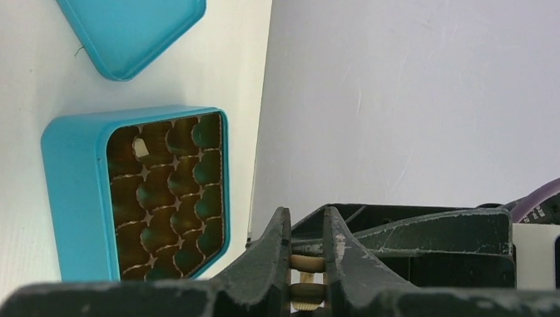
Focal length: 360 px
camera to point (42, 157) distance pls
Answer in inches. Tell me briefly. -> 11.6 in, roughly.
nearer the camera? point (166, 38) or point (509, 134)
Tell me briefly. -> Going with point (166, 38).
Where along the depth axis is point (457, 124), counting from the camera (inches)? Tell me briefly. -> Looks like 24.5 in.
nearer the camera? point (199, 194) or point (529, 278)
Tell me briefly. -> Point (529, 278) is closest.
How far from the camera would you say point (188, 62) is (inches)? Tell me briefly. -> The depth is 17.8 in.
